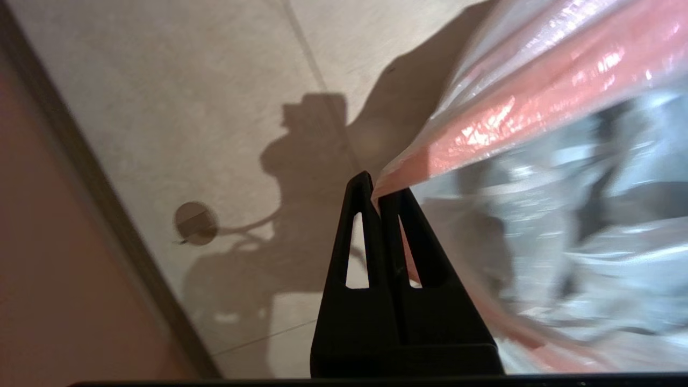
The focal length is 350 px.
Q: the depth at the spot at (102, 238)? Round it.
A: Depth: 44 centimetres.
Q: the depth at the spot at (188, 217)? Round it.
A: Depth: 47 centimetres.
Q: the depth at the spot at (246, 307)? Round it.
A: Depth: 49 centimetres.
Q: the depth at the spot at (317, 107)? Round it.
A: Depth: 42 centimetres.
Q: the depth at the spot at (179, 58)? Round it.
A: Depth: 43 centimetres.
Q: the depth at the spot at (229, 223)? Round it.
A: Depth: 46 centimetres.
